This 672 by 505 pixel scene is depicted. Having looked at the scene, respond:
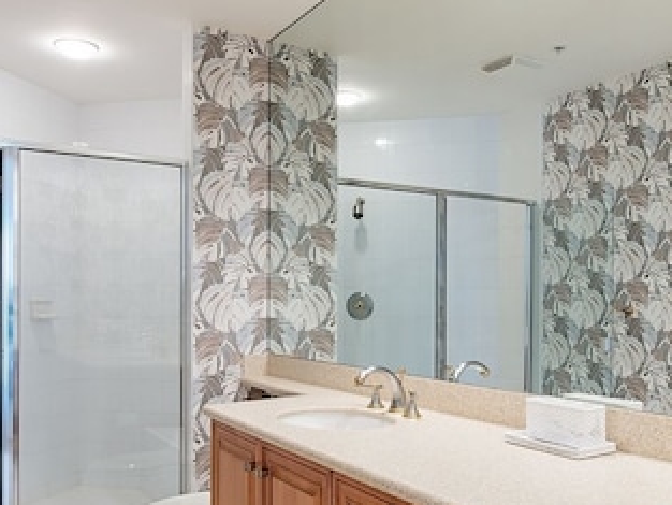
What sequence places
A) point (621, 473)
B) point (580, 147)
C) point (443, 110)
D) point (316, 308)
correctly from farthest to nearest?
point (316, 308) → point (443, 110) → point (580, 147) → point (621, 473)

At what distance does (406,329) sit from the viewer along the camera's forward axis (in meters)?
2.42

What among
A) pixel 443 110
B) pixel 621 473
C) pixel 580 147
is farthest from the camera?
pixel 443 110

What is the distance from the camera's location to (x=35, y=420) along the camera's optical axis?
2904 mm

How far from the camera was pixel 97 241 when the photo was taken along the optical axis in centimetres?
305

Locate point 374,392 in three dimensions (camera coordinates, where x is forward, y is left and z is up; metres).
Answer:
(2.23, -0.13, -0.46)

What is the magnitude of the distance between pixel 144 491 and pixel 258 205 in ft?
4.52

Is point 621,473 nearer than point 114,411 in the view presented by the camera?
Yes

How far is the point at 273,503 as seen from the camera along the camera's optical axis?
177cm

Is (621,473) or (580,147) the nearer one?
(621,473)

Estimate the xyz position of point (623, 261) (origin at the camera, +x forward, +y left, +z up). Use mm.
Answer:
(1617, -691, -22)

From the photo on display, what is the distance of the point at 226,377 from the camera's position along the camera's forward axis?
9.89 feet

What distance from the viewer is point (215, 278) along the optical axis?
3.02 meters

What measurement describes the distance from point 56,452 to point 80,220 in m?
1.02

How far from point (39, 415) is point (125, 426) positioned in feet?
1.19

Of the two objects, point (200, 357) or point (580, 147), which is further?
point (200, 357)

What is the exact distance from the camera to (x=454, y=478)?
133cm

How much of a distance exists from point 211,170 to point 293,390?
3.40 ft

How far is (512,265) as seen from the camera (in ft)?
6.44

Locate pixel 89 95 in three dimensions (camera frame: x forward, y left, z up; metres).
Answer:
(4.28, 1.48, 0.93)

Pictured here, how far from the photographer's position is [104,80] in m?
3.95

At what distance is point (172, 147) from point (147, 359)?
1.80 m

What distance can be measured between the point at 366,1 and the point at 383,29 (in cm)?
13
